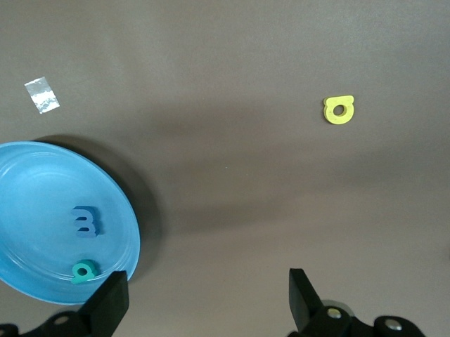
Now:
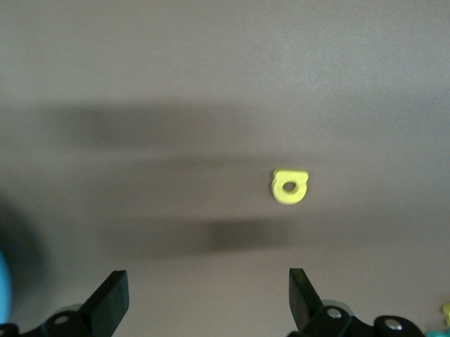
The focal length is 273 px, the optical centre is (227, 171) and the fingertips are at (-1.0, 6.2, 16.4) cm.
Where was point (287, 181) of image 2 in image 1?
[337, 105]
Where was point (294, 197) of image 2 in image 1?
[344, 117]
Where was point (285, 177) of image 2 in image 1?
[334, 102]
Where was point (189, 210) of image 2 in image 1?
[259, 143]
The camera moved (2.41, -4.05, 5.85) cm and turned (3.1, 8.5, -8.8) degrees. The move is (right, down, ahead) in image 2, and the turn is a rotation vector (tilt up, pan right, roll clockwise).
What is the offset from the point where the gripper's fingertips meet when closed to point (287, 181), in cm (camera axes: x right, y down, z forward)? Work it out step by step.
Match in image 1: (337, 105)
Lens distortion: small
With the camera's turn undone = (337, 105) rotated by (-3.1, -8.5, 8.8) degrees = (299, 137)
Parallax in y = 137 - 181 = -44 px
Pixels from centre = 137 - 171 = -34 px
Depth = (focal length * move down - pixels from centre * move ahead) / parallax = (273 * (-4.05) - (-34) * 5.85) / (-44) = (-1105.65 - (-198.9)) / (-44) = -906.75 / (-44) = 20.6 cm
Right of the camera = (x - centre x) * depth / focal length = (287 - 227) * 20.6 / 273 = 4.5 cm
Down from the camera = (y - centre y) * depth / focal length = (181 - 171) * 20.6 / 273 = 0.8 cm
Offset = (right, down, depth) - fingertips = (4.5, 0.8, 20.6) - (-1.0, 6.2, 16.4) = (5.5, -5.4, 4.2) cm
If I closed now, would that point be between the fingertips? no
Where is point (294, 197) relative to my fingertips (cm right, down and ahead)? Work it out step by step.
Match in image 1: (344, 117)
Lens distortion: small
With the camera's turn undone = (344, 117) rotated by (-3.1, -8.5, 8.8) degrees = (303, 149)
Parallax in y = 149 - 197 = -48 px
Pixels from centre = 149 - 171 = -22 px
Depth = (focal length * move down - pixels from centre * move ahead) / parallax = (273 * (-4.05) - (-22) * 5.85) / (-48) = (-1105.65 - (-128.7)) / (-48) = -976.95 / (-48) = 20.4 cm
Right of the camera = (x - centre x) * depth / focal length = (294 - 227) * 20.4 / 273 = 5.0 cm
Down from the camera = (y - centre y) * depth / focal length = (197 - 171) * 20.4 / 273 = 1.9 cm
Offset = (right, down, depth) - fingertips = (5.0, 1.9, 20.4) - (-1.0, 6.2, 16.4) = (6.0, -4.3, 4.0) cm
If I closed now, would that point be between the fingertips? no
